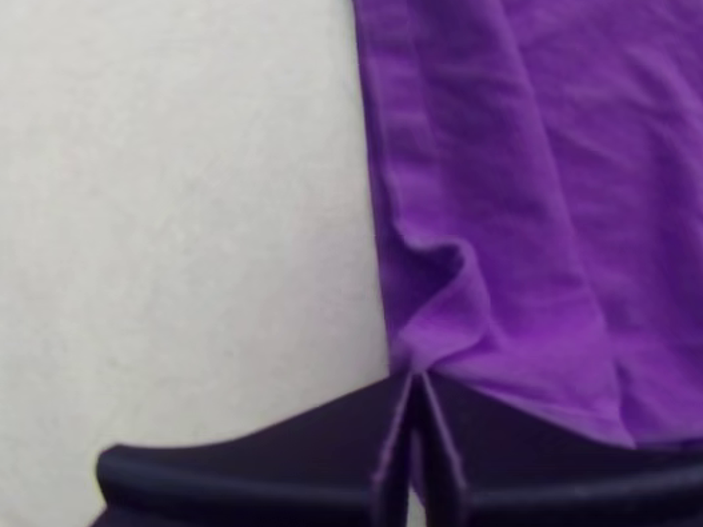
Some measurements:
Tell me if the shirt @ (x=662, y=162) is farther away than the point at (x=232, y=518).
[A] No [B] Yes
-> [B]
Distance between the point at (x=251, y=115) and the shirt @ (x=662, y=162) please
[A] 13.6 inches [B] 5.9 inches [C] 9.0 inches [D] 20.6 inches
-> [B]
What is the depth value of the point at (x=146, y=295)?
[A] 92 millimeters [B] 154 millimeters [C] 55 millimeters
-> [B]
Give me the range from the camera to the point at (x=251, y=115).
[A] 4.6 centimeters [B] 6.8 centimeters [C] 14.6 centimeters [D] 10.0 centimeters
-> [C]
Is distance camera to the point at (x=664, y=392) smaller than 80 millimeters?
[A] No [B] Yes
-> [A]
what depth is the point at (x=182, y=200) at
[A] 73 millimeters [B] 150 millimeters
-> [B]
